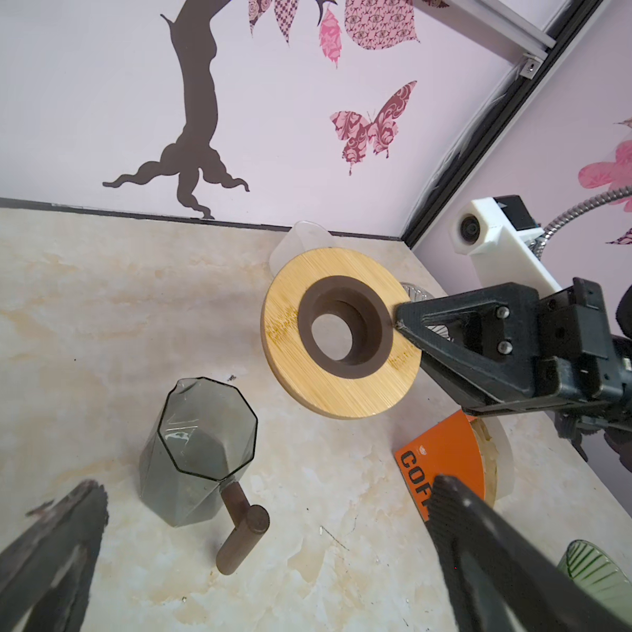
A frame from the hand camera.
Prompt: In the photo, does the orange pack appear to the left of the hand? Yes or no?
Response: no

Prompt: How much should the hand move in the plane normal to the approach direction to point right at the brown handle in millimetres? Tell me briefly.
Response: Adjust 9 mm to the left and 159 mm down.

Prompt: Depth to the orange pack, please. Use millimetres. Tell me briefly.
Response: 394 mm or so.

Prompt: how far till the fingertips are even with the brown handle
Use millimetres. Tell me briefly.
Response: Close to 101 mm.

